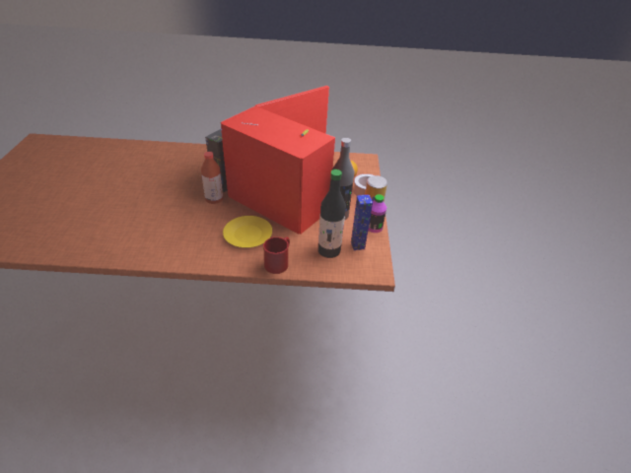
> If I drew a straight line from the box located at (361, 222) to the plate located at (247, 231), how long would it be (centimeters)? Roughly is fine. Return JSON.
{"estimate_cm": 39}
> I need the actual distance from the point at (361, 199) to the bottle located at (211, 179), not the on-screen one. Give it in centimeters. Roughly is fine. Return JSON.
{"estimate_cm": 55}
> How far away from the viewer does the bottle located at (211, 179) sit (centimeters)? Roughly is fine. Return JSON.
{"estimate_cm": 152}
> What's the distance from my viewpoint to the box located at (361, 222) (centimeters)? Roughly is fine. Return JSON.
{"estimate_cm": 136}
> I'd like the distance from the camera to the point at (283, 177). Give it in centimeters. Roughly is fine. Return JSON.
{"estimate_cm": 138}
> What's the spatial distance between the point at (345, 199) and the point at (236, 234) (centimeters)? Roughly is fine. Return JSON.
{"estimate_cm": 39}
